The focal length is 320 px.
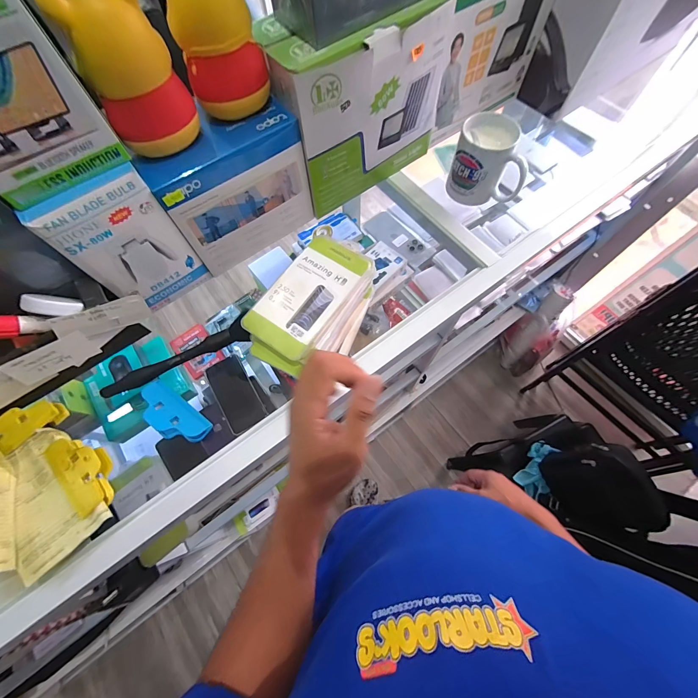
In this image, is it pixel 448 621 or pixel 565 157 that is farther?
pixel 565 157

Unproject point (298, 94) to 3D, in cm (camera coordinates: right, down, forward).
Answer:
(-5.5, -27.7, 34.4)

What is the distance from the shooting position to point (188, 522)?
54.9 centimetres

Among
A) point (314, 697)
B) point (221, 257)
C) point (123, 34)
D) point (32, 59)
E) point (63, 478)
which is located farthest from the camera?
point (221, 257)

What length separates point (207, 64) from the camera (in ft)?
1.05

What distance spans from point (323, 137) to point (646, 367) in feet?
4.05

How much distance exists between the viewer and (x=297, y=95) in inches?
13.59

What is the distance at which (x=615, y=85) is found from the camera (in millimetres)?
758

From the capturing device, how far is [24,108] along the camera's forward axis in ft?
0.81

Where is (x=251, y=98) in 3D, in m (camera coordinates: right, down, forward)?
(-0.112, -0.287, 0.361)

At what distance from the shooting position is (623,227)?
1.02 m

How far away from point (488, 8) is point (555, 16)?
0.16 metres

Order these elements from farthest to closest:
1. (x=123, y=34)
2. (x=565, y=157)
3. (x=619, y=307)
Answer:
(x=619, y=307) > (x=565, y=157) > (x=123, y=34)

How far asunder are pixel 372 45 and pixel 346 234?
14.21 inches

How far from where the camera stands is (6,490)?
347 mm

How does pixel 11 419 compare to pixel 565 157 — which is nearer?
pixel 11 419

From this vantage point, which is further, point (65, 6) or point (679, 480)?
point (679, 480)

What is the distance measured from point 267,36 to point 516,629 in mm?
560

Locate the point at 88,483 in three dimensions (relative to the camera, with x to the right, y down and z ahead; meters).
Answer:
(-0.294, 0.152, 0.356)

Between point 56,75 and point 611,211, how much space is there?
40.87 inches

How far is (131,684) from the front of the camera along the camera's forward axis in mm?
1073

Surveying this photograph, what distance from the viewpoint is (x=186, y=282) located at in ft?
1.49

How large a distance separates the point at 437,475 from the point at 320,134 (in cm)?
127.0
